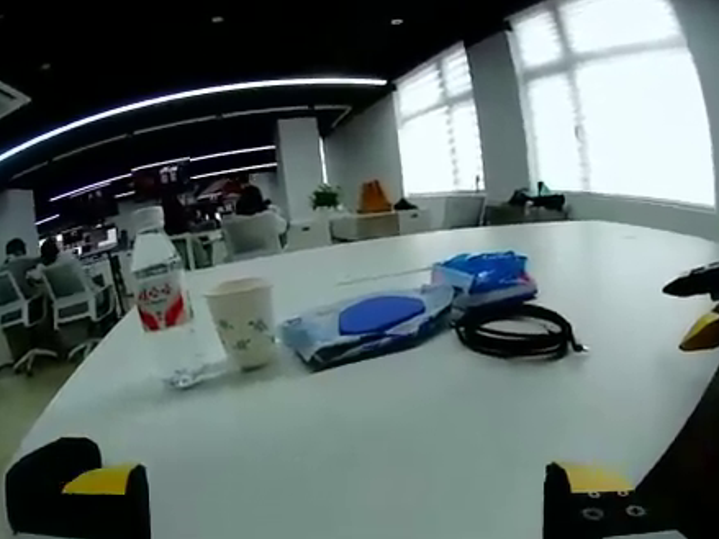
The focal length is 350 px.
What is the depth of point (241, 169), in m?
5.374
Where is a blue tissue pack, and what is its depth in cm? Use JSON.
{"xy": [387, 321], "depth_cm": 38.1}
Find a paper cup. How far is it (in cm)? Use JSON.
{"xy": [241, 302], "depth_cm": 31.7}
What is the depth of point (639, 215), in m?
1.814
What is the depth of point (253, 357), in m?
0.339
